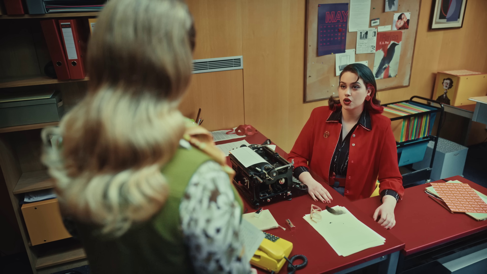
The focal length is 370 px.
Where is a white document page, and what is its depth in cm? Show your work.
Location: (346, 232)
Opposite edges: (304, 216), (381, 245)
Apparent span = √((381 - 304)² + (245 - 216)²) = 82 px
Actual span ≈ 26.9 cm
Depth = focal length · actual span / apparent span = 370 · 26.9 / 82 = 121.4 cm
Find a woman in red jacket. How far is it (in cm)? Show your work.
Location: (351, 145)
Opposite edges: (344, 69), (379, 223)
Apparent span = √((379 - 344)² + (223 - 69)²) = 158 px
Actual span ≈ 69.1 cm
Depth = focal length · actual span / apparent span = 370 · 69.1 / 158 = 161.8 cm
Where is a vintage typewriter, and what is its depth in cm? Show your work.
Location: (266, 176)
Opposite edges: (229, 155), (305, 193)
Apparent span = √((305 - 229)² + (193 - 155)²) = 85 px
Actual span ≈ 31.9 cm
Depth = focal length · actual span / apparent span = 370 · 31.9 / 85 = 138.9 cm
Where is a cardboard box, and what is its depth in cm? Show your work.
Location: (44, 221)
Opposite edges: (30, 203), (57, 239)
Apparent span = √((57 - 30)² + (239 - 203)²) = 45 px
Actual span ≈ 21.9 cm
Depth = focal length · actual span / apparent span = 370 · 21.9 / 45 = 180.1 cm
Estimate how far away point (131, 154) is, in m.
0.717
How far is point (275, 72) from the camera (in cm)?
230.1
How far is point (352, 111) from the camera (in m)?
1.652
